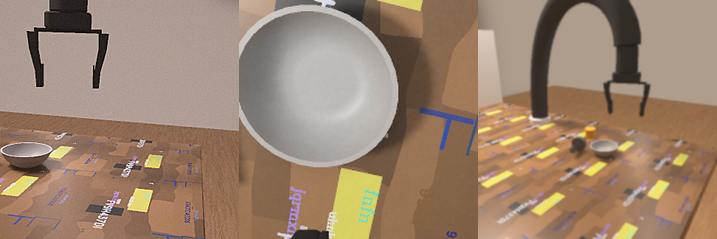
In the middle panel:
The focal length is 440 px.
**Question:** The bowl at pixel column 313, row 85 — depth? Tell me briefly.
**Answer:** I'd say 0.259 m.

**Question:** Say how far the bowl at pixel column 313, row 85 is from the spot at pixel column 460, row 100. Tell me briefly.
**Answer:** My estimate is 0.085 m.

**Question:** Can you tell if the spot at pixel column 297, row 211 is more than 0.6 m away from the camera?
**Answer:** Nope.

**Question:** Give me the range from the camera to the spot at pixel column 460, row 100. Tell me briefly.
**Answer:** Roughly 0.252 m.

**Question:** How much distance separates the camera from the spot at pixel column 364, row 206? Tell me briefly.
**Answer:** I'd estimate 0.283 m.

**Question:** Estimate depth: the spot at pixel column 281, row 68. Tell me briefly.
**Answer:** It's 0.257 m away.

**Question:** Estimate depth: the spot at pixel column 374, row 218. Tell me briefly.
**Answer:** It's about 0.284 m away.

